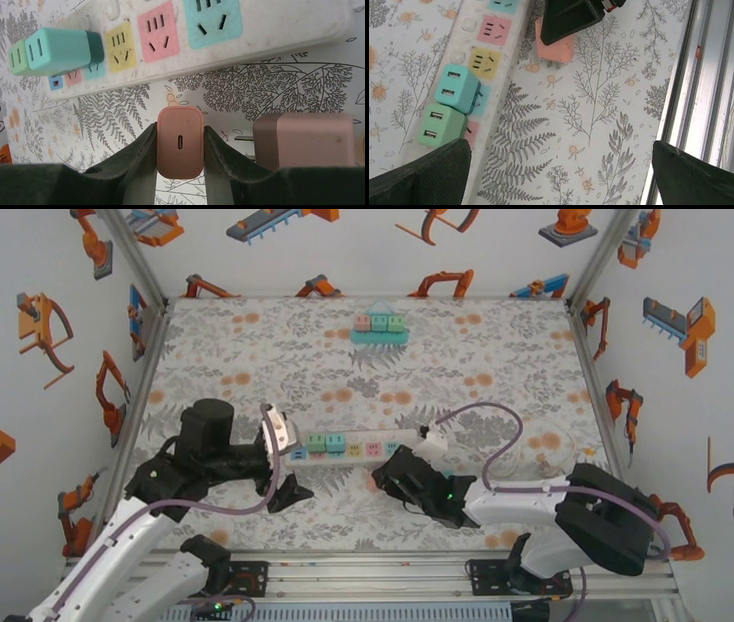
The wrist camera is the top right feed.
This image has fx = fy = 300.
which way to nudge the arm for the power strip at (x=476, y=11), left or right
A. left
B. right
A.
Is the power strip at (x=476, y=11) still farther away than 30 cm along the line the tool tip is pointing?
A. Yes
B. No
B.
